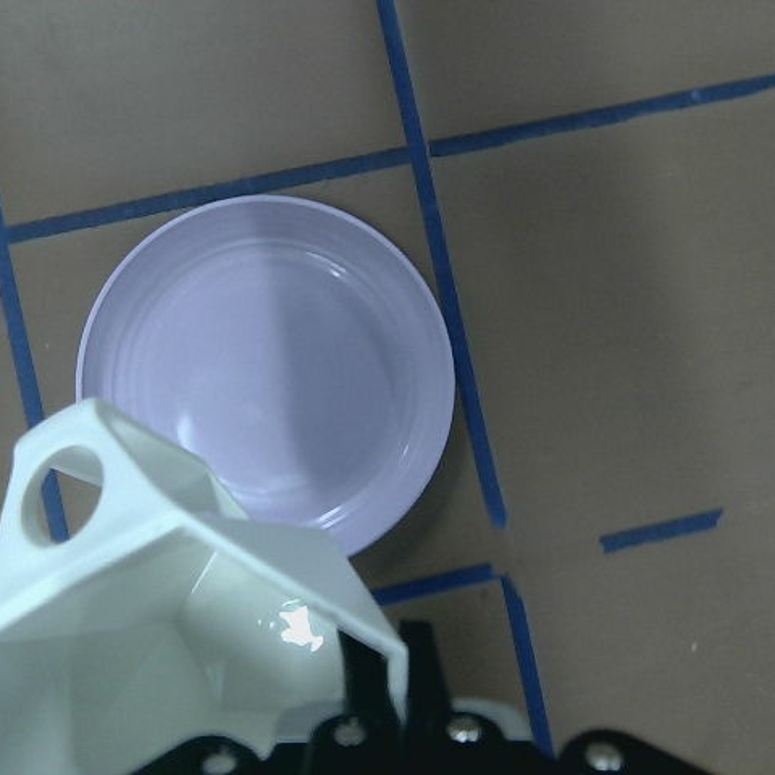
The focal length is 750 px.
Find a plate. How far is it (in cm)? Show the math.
Position in the image: (278, 347)
Edges: (130, 250), (439, 456)
Size in pixels = sqrt((439 - 130)**2 + (456 - 250)**2) = 371 px
Physical size ~ 19.7 cm
Depth = focal length * physical size / size in pixels = 750 * 19.7 / 371 = 39.8 cm
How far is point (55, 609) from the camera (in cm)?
14.1
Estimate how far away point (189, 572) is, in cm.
18.0
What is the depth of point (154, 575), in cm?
16.2
